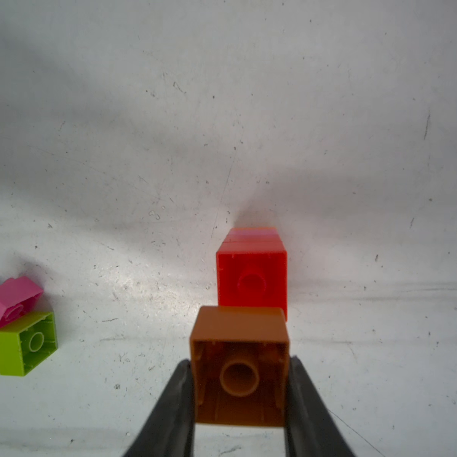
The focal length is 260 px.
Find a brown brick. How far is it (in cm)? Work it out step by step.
Pixel: (239, 368)
Edges: (191, 365), (288, 367)
Size in the image = √((288 − 191)² + (367 − 365)²) = 97 px
True size ≈ 3.2 cm
Distance from the camera = focal length × true size ÷ size in the image = 260 × 3.2 ÷ 97 = 8.6 cm
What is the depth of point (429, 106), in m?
0.166
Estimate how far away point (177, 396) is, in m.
0.074
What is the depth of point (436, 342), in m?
0.187
